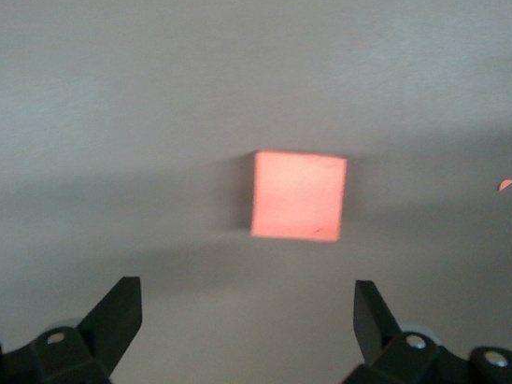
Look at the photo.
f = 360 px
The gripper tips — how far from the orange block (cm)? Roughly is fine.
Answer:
Roughly 11 centimeters.
